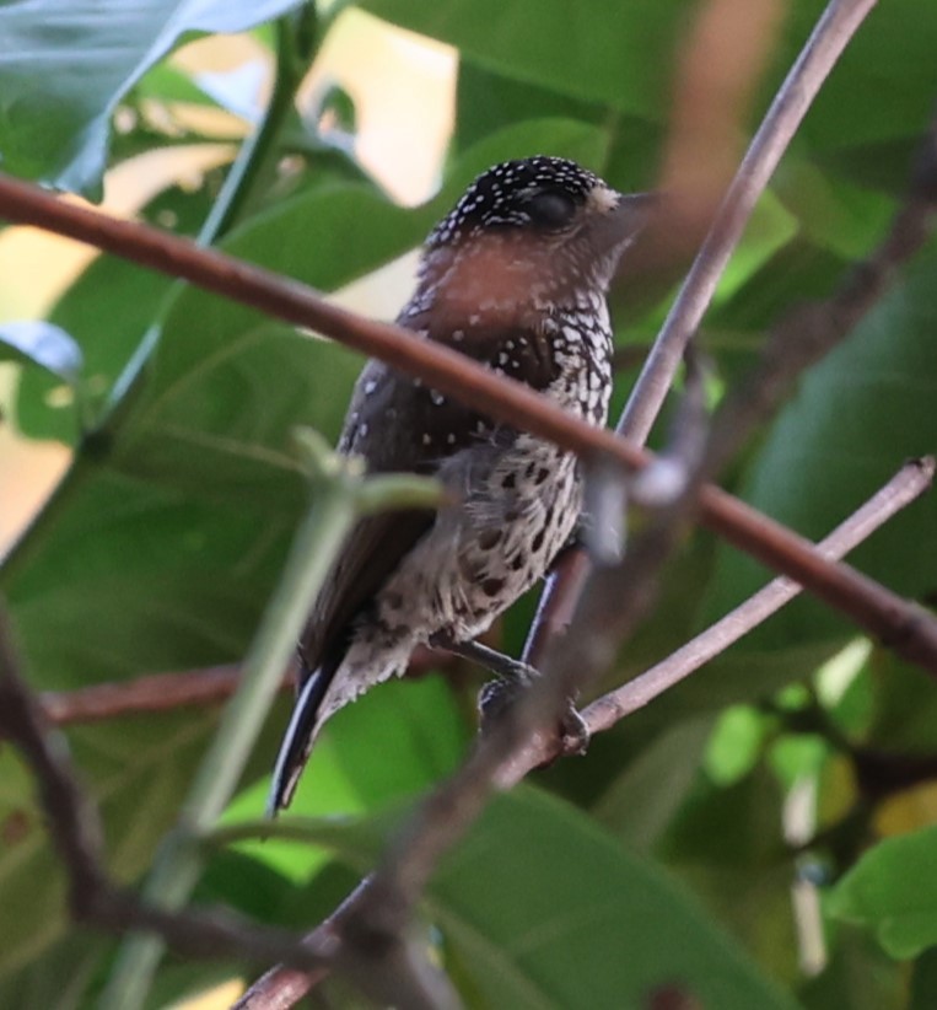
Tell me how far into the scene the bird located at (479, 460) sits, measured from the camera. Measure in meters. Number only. 0.262
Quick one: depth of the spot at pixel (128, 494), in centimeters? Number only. 28.3
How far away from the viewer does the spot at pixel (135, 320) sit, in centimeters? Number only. 30.0
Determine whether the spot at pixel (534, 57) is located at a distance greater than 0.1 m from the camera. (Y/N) Y
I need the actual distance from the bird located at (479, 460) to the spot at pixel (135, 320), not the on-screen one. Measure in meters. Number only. 0.064
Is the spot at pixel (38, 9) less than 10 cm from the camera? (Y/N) N
